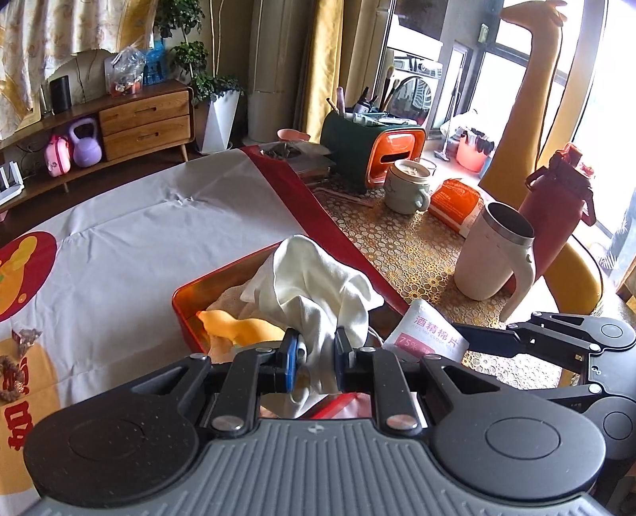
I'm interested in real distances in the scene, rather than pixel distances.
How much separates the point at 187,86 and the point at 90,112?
522 millimetres

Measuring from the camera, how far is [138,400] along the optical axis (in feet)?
0.197

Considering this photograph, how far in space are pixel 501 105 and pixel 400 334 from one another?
2.853 metres

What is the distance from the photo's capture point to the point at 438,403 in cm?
6.6

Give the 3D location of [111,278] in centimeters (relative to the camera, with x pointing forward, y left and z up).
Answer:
(33.2, 27.3, -2.0)

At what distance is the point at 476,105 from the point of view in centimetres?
220.5

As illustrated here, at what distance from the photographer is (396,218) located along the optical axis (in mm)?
512

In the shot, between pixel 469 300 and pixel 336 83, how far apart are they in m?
1.421

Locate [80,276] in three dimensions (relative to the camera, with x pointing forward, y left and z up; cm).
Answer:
(32.3, 33.0, -1.8)

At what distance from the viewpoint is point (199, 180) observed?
1.630 feet

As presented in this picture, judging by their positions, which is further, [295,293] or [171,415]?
[295,293]

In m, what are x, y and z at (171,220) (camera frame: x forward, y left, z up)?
(0.428, 0.226, 0.069)

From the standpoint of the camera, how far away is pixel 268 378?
8.8cm

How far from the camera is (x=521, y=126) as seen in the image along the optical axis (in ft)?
2.326

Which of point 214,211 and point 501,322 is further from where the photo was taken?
point 214,211

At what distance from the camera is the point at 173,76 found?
1.304 metres

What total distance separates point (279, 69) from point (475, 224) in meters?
1.465

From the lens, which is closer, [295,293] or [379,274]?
[295,293]

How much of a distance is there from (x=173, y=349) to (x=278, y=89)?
1.563m

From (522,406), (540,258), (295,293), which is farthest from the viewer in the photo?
(540,258)

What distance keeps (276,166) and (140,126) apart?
1.199 meters

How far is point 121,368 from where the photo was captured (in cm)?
25.0

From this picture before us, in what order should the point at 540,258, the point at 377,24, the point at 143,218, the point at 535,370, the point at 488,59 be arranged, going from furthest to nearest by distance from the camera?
1. the point at 488,59
2. the point at 377,24
3. the point at 143,218
4. the point at 540,258
5. the point at 535,370
